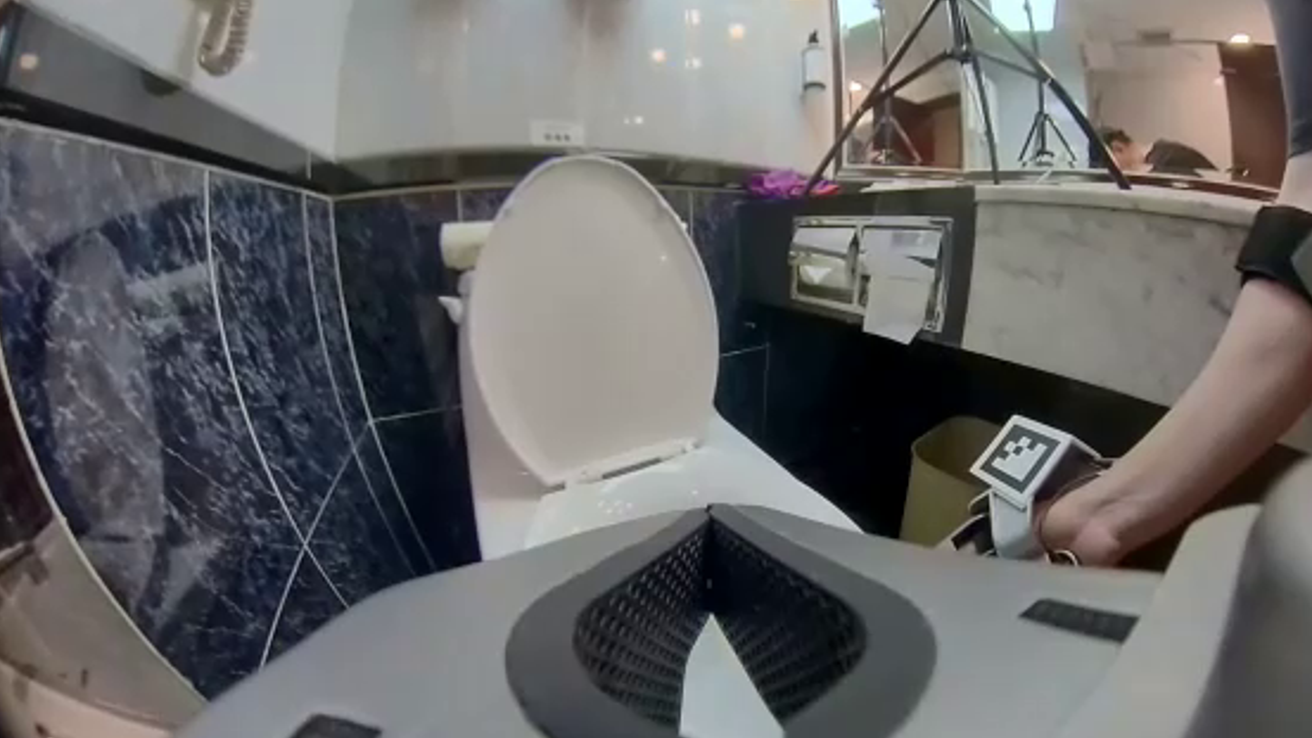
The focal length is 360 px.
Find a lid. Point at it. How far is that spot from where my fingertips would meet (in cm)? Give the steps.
Where the fingertips would meet: pixel (731, 494), depth: about 11.0 cm
Lid: pixel (589, 314), depth: about 48.1 cm
Forward = object depth - fingertip depth = 48.1 - 11.0 = 37.1 cm
Right of the fingertips: about -16.9 cm
Down from the fingertips: about -7.3 cm
Total distance = sqrt(forward^2 + right^2 + down^2) = sqrt(37.1^2 + (-16.9)^2 + (-7.3)^2) = 41.4 cm
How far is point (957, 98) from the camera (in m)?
0.802
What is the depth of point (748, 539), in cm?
8.1
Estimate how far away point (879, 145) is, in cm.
95.5
